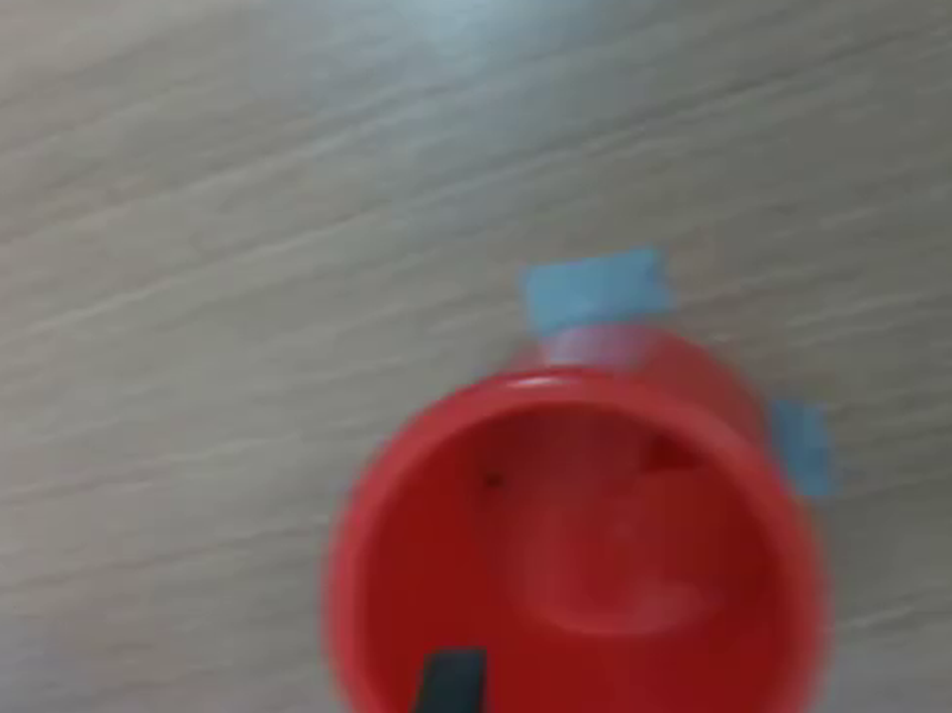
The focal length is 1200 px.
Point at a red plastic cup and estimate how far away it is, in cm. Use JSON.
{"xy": [588, 519], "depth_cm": 29.6}
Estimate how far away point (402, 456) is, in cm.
22.5
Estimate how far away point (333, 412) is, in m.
0.31
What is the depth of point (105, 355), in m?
0.31
